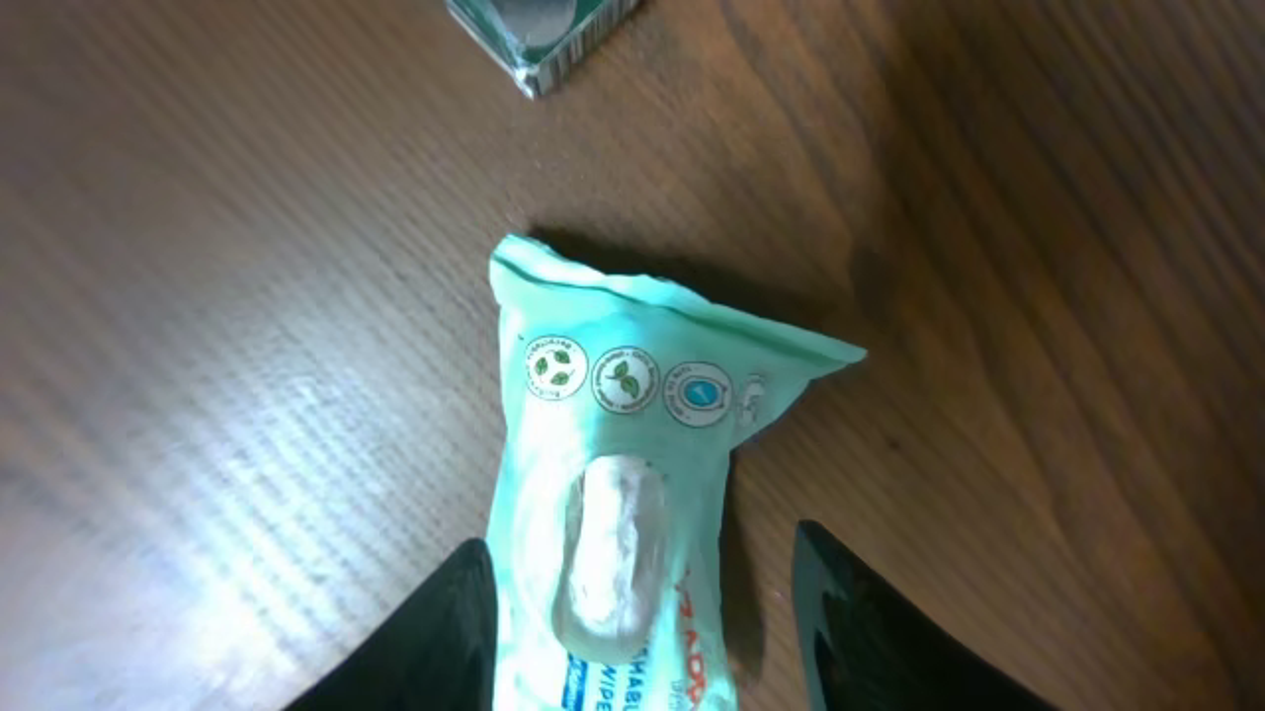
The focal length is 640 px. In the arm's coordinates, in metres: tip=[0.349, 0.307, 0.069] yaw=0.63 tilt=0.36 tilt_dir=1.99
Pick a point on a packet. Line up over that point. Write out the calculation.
Packet: at (647, 374)
Spot straight below the gripper: (614, 521)
Offset right in the image ≈ 0.008 m
Offset up in the image ≈ 0.028 m
Image right, in the arm's axes = (cos(yaw), sin(yaw)) = (cos(0.63), sin(0.63)) = (0.808, 0.589)
Image up, in the arm's axes = (-sin(yaw), cos(yaw)) = (-0.589, 0.808)
Move = offset right × image right + offset up × image up = 0.008 × (0.808, 0.589) + 0.028 × (-0.589, 0.808) = (-0.010, 0.027) m
New position = tip + move = (0.349, 0.307) + (-0.010, 0.027) = (0.339, 0.334) m
Distance to move = √((-0.010)² + 0.027²) = 0.029 m
Lined up before the move (within 0.02 m)? 0.029 ≥ 0.02, so no
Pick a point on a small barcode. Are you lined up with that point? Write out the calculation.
Small barcode: at (568, 52)
Spot straight below the gripper: (614, 521)
Offset right in the image ≈ -0.010 m
Offset up in the image ≈ 0.097 m
Image right, in the arm's axes = (cos(yaw), sin(yaw)) = (cos(0.63), sin(0.63)) = (0.808, 0.589)
Image up, in the arm's axes = (-sin(yaw), cos(yaw)) = (-0.589, 0.808)
Move = offset right × image right + offset up × image up = -0.010 × (0.808, 0.589) + 0.097 × (-0.589, 0.808) = (-0.065, 0.072) m
New position = tip + move = (0.349, 0.307) + (-0.065, 0.072) = (0.284, 0.379) m
Distance to move = √((-0.065)² + 0.072²) = 0.097 m
Lined up (within 0.02 m)? 0.097 ≥ 0.02, so no
